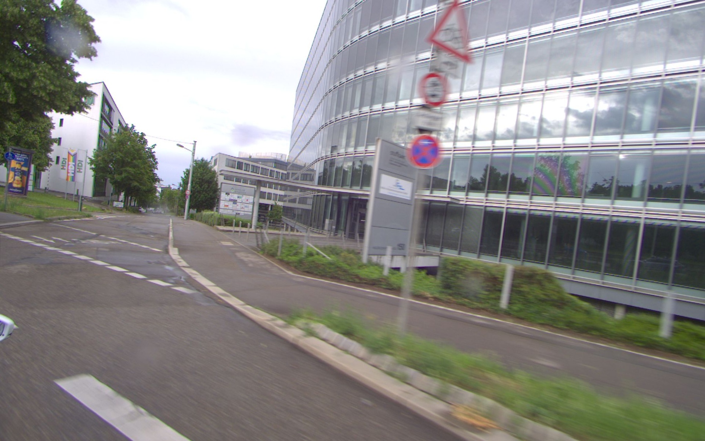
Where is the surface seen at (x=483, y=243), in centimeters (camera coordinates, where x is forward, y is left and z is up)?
(2497, -894, -88)

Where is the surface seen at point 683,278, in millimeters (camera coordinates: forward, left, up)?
(17999, -16388, -2272)

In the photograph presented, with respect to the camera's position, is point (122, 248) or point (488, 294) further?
point (122, 248)

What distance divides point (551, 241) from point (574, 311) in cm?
1660

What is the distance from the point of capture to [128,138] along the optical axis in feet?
195

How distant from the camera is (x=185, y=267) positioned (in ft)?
31.1

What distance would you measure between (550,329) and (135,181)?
66.3 meters

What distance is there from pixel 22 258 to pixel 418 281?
348 inches

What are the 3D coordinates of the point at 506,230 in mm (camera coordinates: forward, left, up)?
(23979, -10058, 11)

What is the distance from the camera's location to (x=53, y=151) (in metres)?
59.5

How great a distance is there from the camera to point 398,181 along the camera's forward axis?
13.9 meters

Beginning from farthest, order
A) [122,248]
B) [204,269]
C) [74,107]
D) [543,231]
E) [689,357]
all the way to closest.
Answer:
[543,231]
[74,107]
[122,248]
[204,269]
[689,357]

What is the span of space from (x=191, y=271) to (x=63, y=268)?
2529mm

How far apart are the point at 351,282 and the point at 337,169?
27.6 meters

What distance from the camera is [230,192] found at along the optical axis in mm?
33296

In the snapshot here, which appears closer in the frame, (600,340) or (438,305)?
(600,340)

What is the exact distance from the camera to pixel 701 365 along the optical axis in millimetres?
5606

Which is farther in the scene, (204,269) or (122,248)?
(122,248)

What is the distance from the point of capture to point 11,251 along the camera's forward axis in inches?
315

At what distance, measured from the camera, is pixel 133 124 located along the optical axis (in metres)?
70.0

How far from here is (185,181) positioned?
2439 inches

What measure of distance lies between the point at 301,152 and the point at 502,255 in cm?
4289

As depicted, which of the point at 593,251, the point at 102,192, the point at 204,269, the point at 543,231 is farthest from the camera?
the point at 102,192
